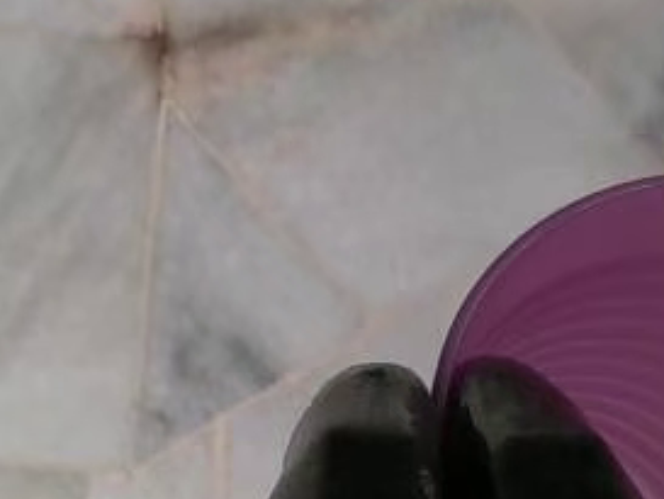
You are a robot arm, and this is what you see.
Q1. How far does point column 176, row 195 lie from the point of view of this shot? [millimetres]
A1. 735 millimetres.

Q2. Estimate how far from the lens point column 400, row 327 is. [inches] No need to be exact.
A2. 28 inches.

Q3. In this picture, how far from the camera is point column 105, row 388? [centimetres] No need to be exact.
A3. 71 centimetres.

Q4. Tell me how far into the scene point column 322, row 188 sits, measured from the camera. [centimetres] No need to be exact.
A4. 73 centimetres.

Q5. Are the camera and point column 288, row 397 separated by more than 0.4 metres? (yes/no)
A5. Yes.

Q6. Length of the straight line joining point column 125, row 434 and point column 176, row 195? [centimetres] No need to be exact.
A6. 18 centimetres.

